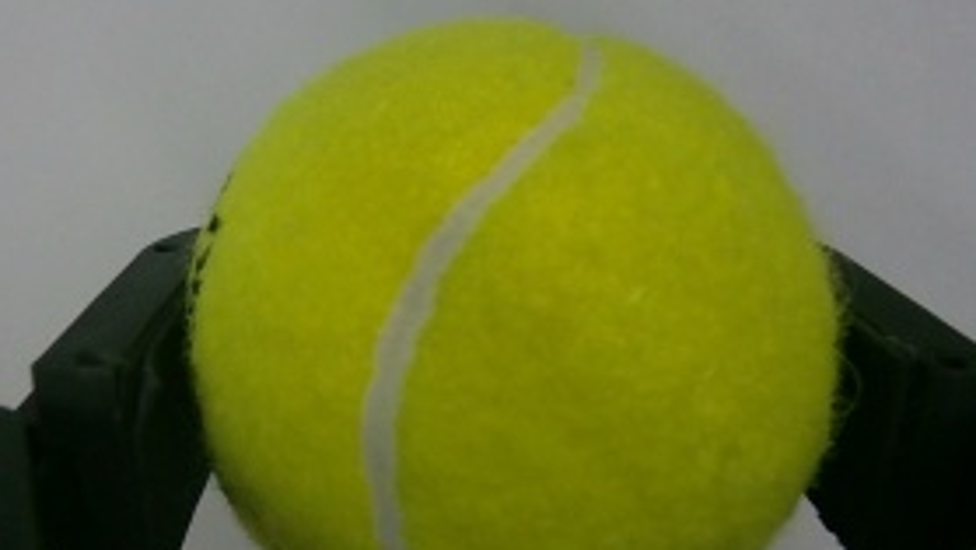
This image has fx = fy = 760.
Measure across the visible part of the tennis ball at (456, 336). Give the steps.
True size ≈ 5.8 cm
Opposite edges: (190, 336), (834, 336)
Size in the image = 834 - 190 = 644 px
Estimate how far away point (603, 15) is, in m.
0.191
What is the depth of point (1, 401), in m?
0.168
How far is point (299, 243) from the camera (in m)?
0.062
